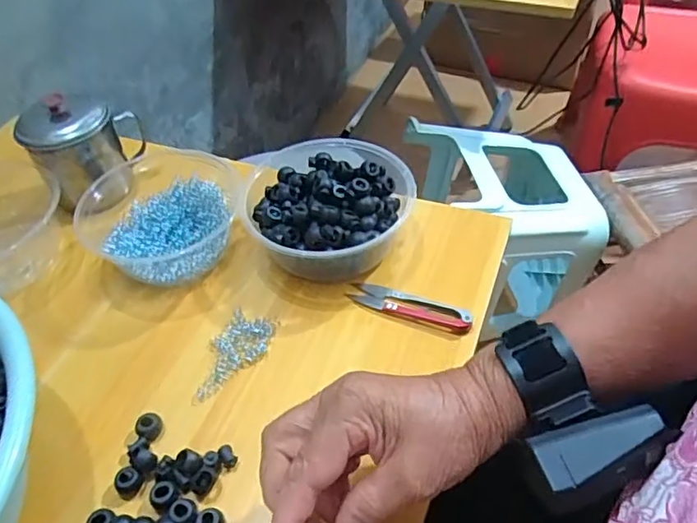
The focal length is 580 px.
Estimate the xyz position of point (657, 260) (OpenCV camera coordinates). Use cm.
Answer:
(16.4, -0.1, 30.5)

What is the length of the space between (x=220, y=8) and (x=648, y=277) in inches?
36.27

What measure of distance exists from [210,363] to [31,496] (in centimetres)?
14.2

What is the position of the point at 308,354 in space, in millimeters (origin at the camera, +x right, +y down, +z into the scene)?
(-31, 72, 445)

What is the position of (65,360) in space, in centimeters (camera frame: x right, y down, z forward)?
(-22.1, 7.7, 45.0)

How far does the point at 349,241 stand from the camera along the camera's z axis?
443 millimetres

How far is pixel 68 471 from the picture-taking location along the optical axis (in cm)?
38.5

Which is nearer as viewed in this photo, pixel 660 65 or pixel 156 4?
pixel 156 4

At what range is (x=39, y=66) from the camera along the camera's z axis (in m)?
0.696

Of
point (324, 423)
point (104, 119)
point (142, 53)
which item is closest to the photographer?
point (324, 423)

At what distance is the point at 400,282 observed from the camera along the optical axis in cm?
48.2

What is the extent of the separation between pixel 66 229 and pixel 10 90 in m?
0.276

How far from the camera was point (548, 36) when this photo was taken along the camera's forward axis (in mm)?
1525

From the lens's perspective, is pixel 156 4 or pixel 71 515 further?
pixel 156 4

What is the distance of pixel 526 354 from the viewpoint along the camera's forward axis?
0.305 metres

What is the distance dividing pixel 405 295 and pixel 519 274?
704 millimetres

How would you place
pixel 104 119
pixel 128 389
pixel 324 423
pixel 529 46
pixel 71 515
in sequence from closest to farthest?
pixel 324 423
pixel 71 515
pixel 128 389
pixel 104 119
pixel 529 46

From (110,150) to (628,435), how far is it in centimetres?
49.2

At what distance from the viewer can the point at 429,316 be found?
0.447 meters

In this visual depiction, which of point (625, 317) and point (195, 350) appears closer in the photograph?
point (625, 317)

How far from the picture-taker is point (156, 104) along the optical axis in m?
0.899

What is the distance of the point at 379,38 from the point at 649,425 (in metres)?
1.554

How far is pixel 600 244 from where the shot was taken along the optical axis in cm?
88.1
